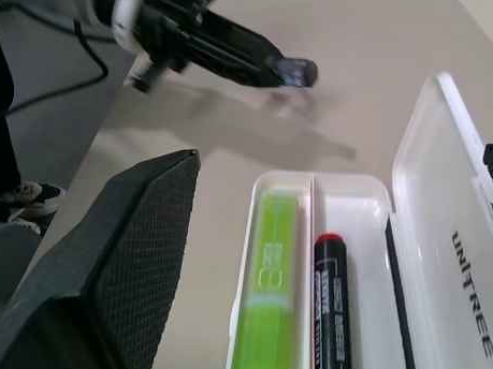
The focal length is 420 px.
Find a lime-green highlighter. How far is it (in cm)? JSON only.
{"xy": [263, 351], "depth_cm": 18.6}
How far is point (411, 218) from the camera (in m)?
0.240
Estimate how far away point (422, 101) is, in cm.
22.3
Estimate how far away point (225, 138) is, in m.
0.317
